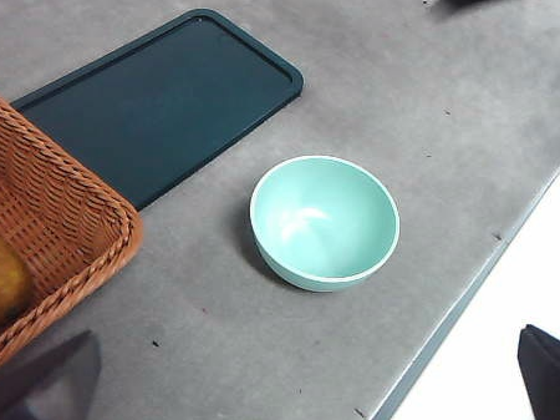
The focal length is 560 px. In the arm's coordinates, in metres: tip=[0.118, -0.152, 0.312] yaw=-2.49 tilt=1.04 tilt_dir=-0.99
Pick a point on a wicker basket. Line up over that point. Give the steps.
Wicker basket: pixel (74, 231)
Spot straight below the gripper: below the picture
Gap right in the picture ≈ -0.154 m
Gap up in the picture ≈ 0.204 m
Picture right, in the arm's axes = (cos(yaw), sin(yaw)) = (cos(-2.49), sin(-2.49)) = (-0.795, -0.606)
Picture up, in the arm's axes = (-sin(yaw), cos(yaw)) = (0.606, -0.795)
Move = gap right × picture right + gap up × picture up = -0.154 × (-0.795, -0.606) + 0.204 × (0.606, -0.795) = (0.246, -0.069) m
Goal = tip + move = (0.118, -0.152) + (0.246, -0.069) = (0.364, -0.221) m
Distance to move = √(0.246² + (-0.069)²) = 0.255 m
Lined up before moving (within 0.02 m)? 0.255 ≥ 0.02, so no
